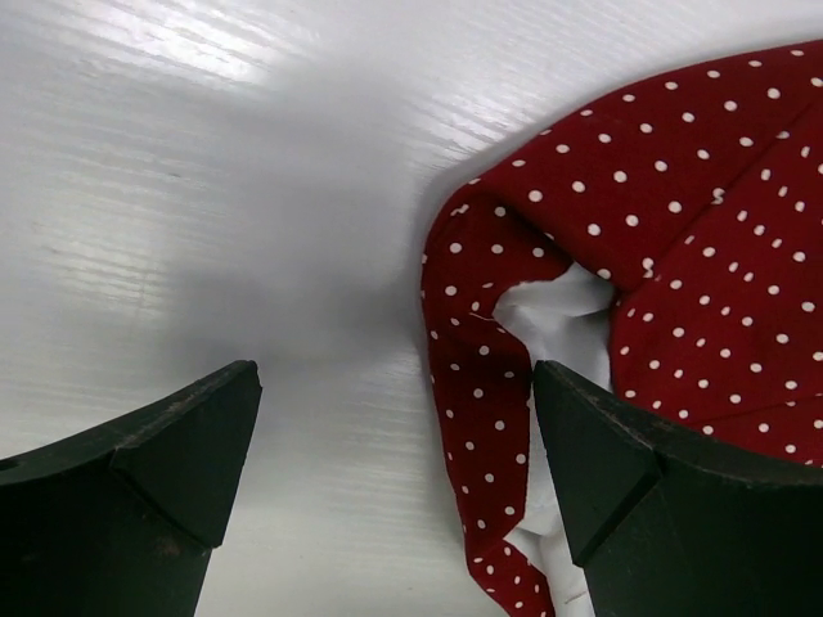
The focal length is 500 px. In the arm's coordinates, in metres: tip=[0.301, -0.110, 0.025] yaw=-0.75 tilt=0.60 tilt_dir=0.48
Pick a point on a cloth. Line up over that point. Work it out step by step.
Cloth: at (678, 187)
Going straight down, the gripper lands at: (386, 350)
Error right in the picture ~ 0.083 m
Error up in the picture ~ 0.052 m
Picture right, in the arm's axes = (cos(yaw), sin(yaw)) = (cos(-0.75), sin(-0.75)) = (0.732, -0.682)
Picture up, in the arm's axes = (-sin(yaw), cos(yaw)) = (0.682, 0.732)
Move = error right * picture right + error up * picture up = 0.083 * (0.732, -0.682) + 0.052 * (0.682, 0.732) = (0.096, -0.019) m
Target = tip + move = (0.301, -0.110) + (0.096, -0.019) = (0.397, -0.129) m
Distance to move = sqrt(0.096**2 + (-0.019)**2) = 0.098 m
Lined up to begin with (within 0.02 m)? 0.098 >= 0.02, so no
